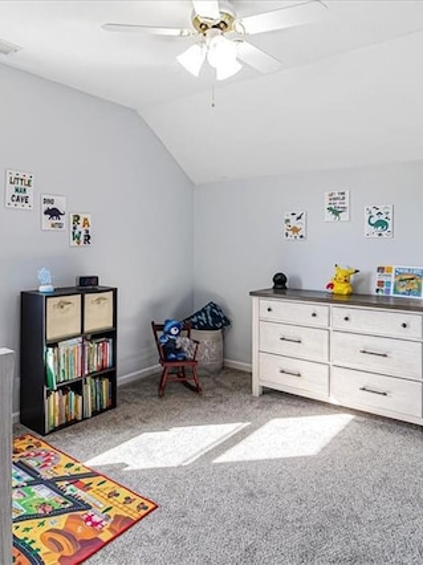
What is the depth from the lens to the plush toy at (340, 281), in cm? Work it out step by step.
Opposite edges: (346, 267), (337, 295)
Physical size across the line of sight ≈ 23.8 cm
Size in the image = √((346 − 337)² + (295 − 267)²) = 29 px
Focal length ≈ 430 px
Distance = focal length × physical size / size in the image = 430 × 23.8 / 29 = 352.9 cm
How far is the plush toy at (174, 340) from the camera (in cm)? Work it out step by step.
Opposite edges: (175, 319), (175, 361)
Physical size across the line of sight ≈ 35.6 cm
Size in the image = 361 − 319 = 42 px
Distance = focal length × physical size / size in the image = 430 × 35.6 / 42 = 364.5 cm
